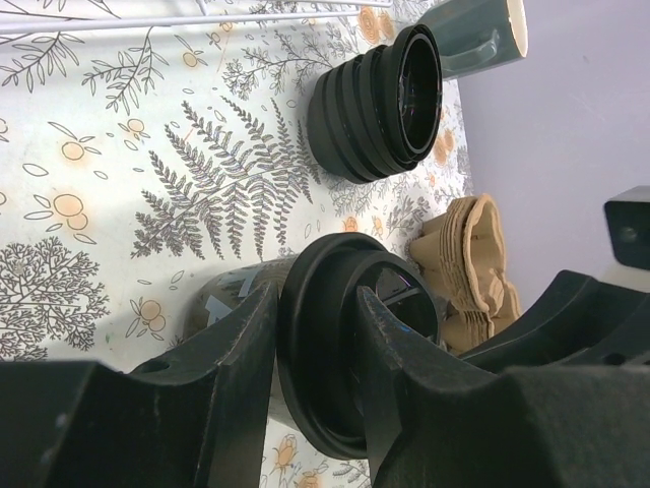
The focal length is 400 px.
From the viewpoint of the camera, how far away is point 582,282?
0.697 feet

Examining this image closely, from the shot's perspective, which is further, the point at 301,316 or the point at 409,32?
the point at 409,32

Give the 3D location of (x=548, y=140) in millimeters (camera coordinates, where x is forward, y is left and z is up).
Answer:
(561, -330, 152)

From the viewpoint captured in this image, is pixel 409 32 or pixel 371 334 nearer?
pixel 371 334

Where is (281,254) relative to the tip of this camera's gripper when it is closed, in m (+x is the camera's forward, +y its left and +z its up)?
(0.118, 0.022, 0.013)

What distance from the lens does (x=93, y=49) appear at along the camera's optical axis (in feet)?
0.596

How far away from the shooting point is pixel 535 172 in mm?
578

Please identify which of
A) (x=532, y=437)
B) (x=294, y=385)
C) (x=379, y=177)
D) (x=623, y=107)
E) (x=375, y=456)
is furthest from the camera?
(x=623, y=107)

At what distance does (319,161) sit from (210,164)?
0.318ft

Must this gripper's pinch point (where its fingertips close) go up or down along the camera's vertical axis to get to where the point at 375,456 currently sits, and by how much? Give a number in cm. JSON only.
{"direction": "down", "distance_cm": 3.4}

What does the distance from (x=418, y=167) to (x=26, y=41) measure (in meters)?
0.368

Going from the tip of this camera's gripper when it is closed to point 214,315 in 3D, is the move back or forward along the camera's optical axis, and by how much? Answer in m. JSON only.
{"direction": "forward", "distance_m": 0.045}

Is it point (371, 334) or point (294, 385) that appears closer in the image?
point (371, 334)

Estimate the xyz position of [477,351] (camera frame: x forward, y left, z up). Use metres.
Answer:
(0.200, -0.081, -0.052)

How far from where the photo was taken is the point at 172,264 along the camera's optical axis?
205mm

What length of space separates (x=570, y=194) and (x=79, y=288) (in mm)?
610

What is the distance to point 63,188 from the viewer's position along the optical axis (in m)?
0.168

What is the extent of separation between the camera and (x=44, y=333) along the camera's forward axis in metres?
0.159

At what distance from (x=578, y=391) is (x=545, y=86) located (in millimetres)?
641

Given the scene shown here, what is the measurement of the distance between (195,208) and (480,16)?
13.12 inches

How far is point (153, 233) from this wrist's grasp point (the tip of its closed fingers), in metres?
0.097

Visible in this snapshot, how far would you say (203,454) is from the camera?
6.4cm

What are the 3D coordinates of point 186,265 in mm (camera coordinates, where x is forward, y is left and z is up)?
(211, 69, -10)

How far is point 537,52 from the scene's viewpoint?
0.547 m

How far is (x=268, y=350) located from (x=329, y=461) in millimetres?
205

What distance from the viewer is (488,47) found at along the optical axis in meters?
0.358

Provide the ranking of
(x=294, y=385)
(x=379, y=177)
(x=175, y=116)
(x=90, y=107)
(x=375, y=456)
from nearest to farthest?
(x=375, y=456)
(x=294, y=385)
(x=90, y=107)
(x=175, y=116)
(x=379, y=177)
